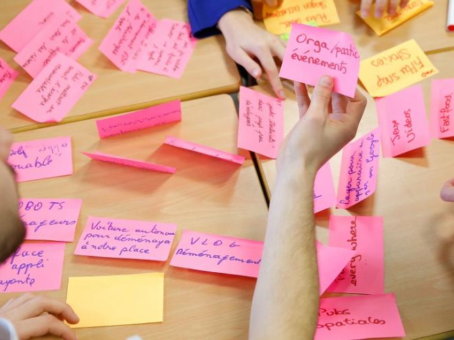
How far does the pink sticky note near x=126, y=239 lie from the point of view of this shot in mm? 1137 mm
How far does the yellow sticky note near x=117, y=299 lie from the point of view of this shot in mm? 1088 mm
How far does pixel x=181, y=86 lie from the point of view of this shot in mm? 1320 mm
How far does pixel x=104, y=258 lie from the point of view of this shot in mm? 1123 mm
